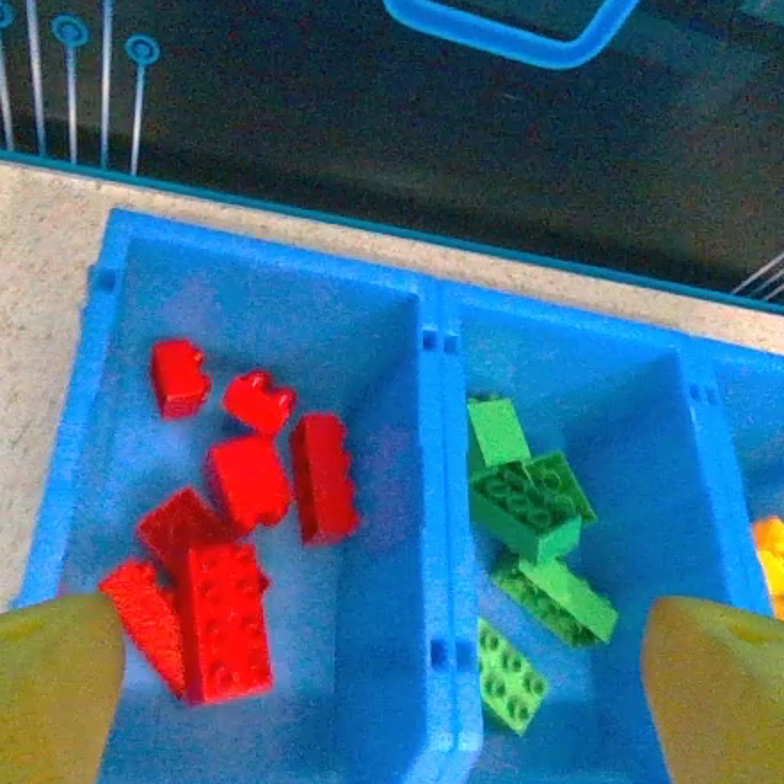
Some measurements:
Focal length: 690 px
[INFO] fingertips to the red legos @ (223,532) along approach axis: 19 centimeters
[INFO] the red legos @ (223,532) left or right of hand: left
